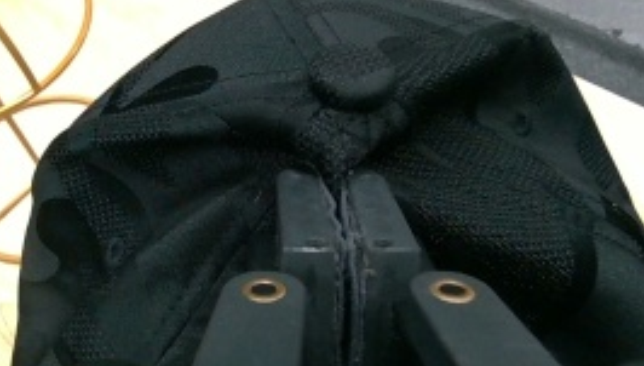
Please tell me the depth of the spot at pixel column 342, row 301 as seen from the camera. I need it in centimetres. 8 cm.
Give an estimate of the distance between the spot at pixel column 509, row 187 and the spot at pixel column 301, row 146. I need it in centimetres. 4 cm.
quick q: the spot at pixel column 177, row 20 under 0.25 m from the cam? No.
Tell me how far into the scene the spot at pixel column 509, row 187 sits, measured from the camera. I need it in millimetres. 114 mm.
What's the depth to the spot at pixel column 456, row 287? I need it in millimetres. 74 mm.
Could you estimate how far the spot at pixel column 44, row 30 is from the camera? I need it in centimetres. 50 cm.
